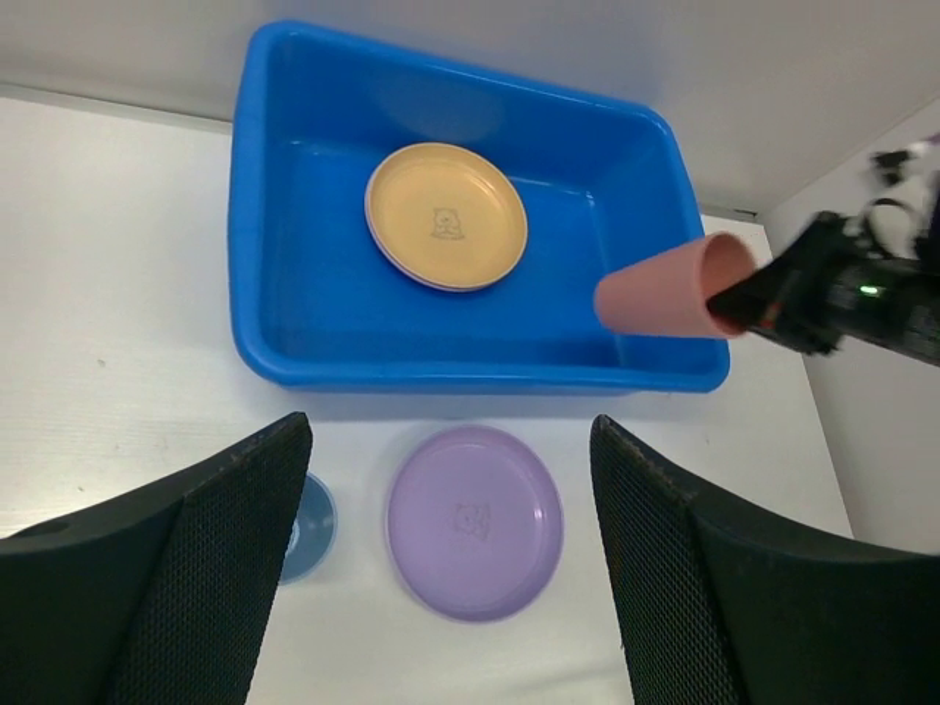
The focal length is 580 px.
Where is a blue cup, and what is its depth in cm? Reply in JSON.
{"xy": [315, 525], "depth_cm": 47.2}
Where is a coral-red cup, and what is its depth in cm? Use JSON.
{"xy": [657, 297], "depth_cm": 51.9}
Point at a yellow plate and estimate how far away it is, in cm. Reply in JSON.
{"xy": [445, 213], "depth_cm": 71.6}
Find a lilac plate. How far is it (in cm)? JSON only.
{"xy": [475, 507], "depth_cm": 61.9}
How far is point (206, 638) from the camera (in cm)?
9.2
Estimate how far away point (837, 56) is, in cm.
68.1
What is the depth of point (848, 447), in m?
0.847
